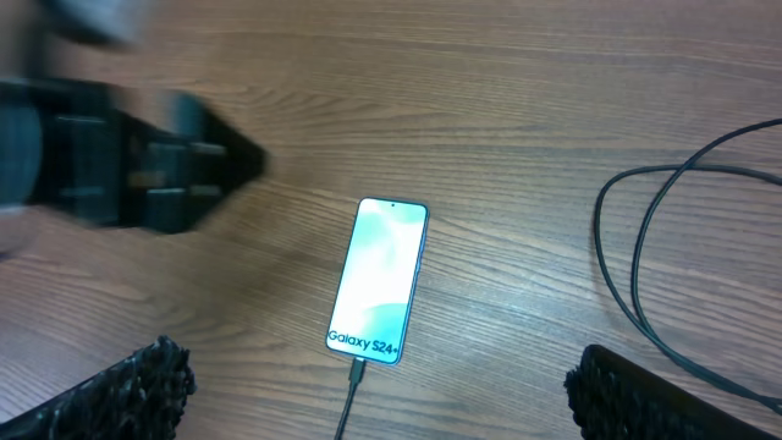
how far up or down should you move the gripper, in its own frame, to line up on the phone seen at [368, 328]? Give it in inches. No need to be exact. Down 7 inches.
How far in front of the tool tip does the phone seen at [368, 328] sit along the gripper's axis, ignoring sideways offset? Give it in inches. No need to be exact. 9 inches.
